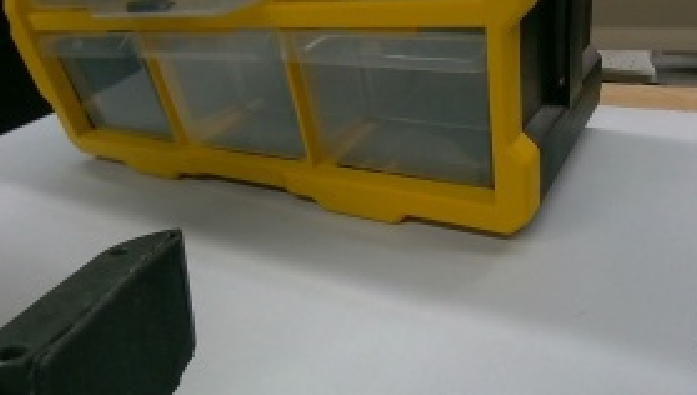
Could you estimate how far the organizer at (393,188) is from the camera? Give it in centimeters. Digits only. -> 29.1
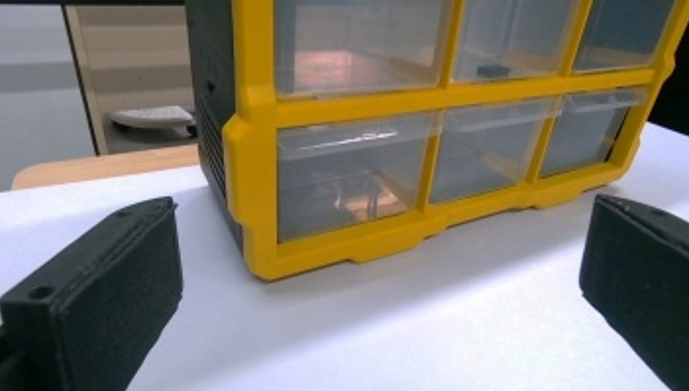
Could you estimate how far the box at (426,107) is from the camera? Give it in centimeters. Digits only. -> 27.2
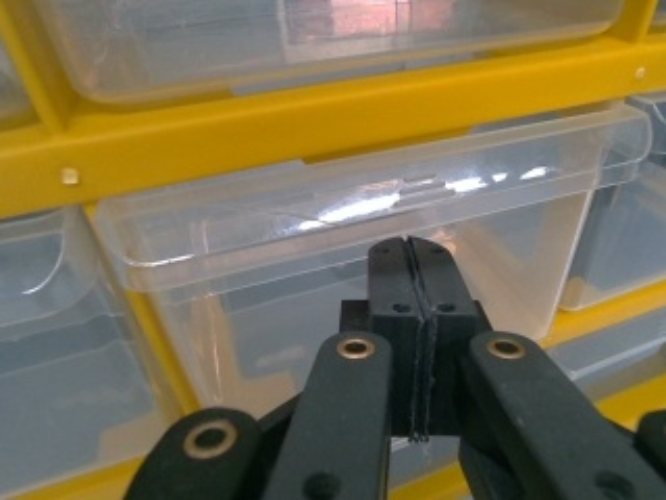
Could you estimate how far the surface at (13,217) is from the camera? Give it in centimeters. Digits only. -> 8.0
